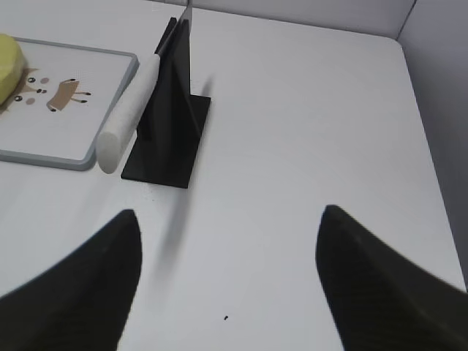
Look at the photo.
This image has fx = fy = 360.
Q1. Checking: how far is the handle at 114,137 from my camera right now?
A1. 26.3 cm.

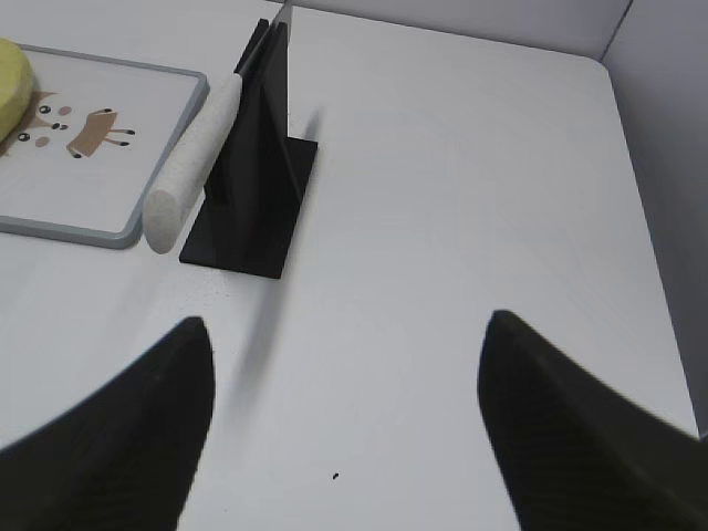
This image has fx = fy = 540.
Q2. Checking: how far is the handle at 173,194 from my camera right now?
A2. 25.9 cm.

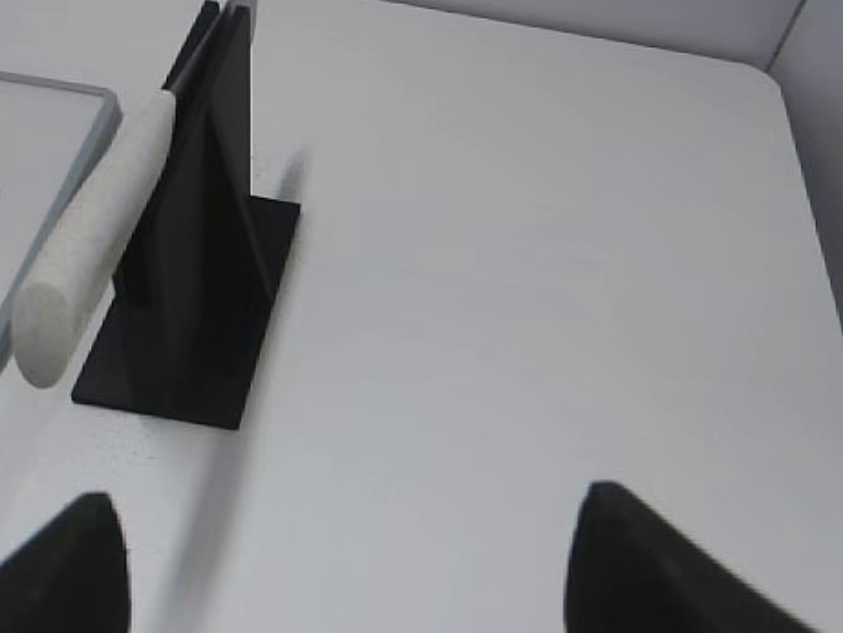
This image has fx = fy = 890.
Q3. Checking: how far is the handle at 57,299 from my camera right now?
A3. 25.9 cm.

